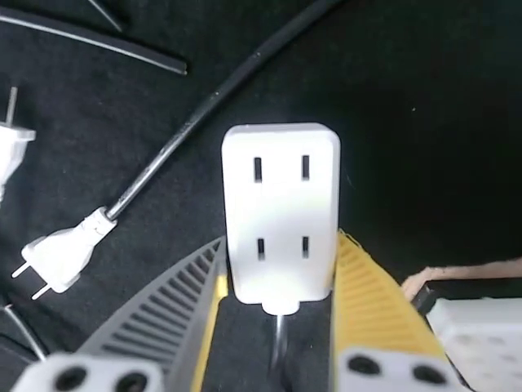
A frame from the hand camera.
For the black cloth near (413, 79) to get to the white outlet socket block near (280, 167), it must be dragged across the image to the left.
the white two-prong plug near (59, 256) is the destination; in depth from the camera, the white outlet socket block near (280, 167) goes farther
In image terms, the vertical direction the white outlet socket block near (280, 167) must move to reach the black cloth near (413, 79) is up.
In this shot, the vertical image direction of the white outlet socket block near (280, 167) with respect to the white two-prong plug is up.
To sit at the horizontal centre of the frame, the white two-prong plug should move right.
